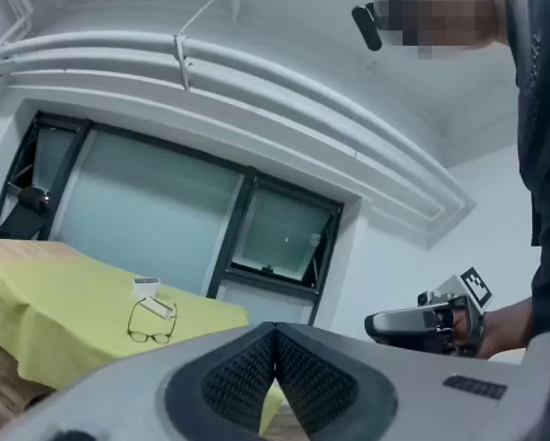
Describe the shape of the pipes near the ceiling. They are long, round tubes that look curved in this wide-angle view.
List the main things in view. glasses, small white boxes, table with yellow-green cover, windows, pipes, person, handheld gripper, black-and-white marker
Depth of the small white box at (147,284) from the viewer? The camera is 2.6ft from the small white box at (147,284).
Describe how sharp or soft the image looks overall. The image is a little soft and grainy, and the face at the top is pixelated.
